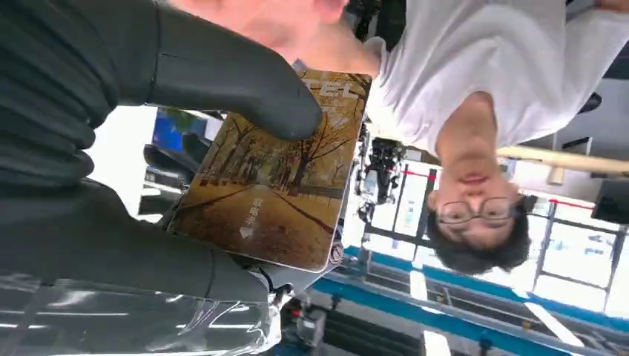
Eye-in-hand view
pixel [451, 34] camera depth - 66.3 centimetres.
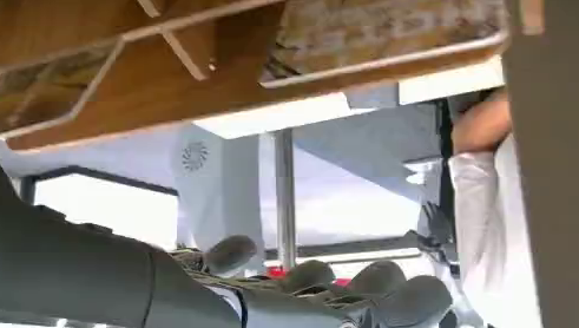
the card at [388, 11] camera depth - 11.6 centimetres.
